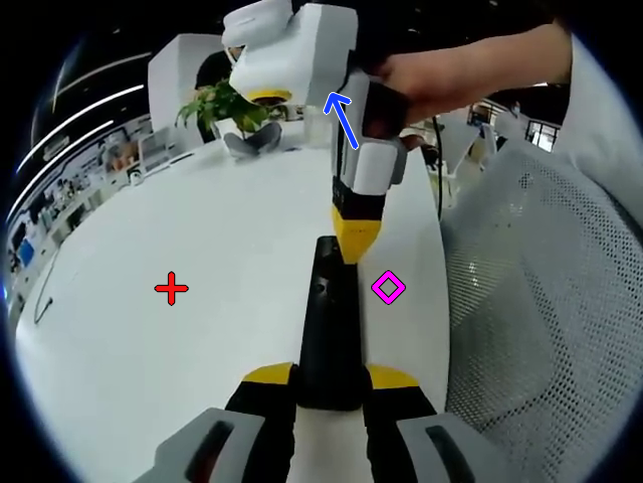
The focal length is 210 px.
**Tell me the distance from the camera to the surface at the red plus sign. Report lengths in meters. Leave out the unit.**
0.171

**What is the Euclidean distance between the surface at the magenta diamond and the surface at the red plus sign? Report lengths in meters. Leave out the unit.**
0.214

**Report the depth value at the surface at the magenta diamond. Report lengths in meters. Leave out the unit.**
0.178

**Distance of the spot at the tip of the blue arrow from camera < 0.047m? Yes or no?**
no

